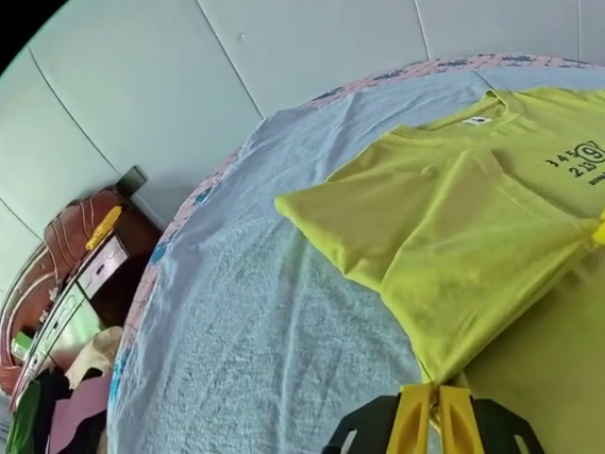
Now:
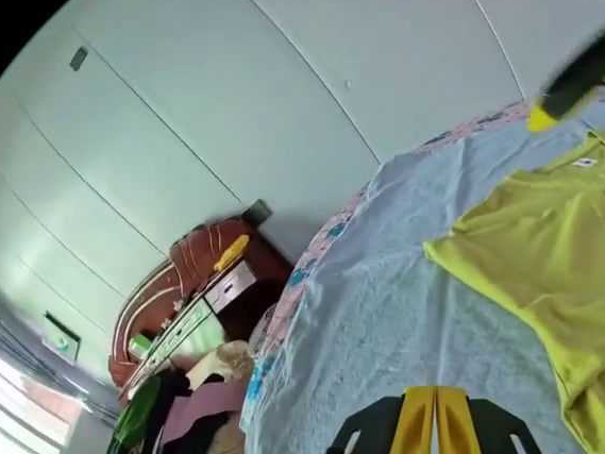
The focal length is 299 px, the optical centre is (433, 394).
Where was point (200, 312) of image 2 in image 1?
[74, 298]
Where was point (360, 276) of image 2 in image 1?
[216, 249]
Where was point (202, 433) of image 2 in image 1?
[87, 438]
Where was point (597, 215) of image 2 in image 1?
[481, 172]
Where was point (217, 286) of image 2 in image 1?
[89, 268]
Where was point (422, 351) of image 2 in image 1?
[270, 336]
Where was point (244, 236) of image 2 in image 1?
[116, 208]
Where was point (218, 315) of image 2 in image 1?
[91, 300]
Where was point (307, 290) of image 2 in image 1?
[163, 269]
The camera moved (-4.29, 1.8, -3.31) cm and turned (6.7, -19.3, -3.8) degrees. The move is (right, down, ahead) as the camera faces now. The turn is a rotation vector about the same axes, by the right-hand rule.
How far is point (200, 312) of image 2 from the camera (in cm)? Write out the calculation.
Same point in image 1: (74, 298)
Lens distortion: too large to triangulate
Depth by eye ≈ 115.6 cm
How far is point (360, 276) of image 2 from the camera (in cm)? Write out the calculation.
Same point in image 1: (216, 249)
Lens distortion: too large to triangulate
Depth by eye ≈ 46.2 cm
